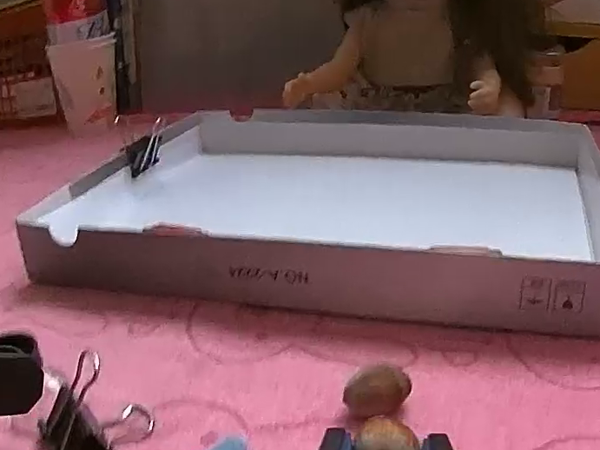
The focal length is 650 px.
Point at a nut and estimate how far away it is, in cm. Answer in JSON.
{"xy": [375, 389], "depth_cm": 21.8}
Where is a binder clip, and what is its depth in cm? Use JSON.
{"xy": [76, 444], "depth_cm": 19.3}
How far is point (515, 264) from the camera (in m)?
0.25
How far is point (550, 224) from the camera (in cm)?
35.9
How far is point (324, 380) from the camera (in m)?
0.24
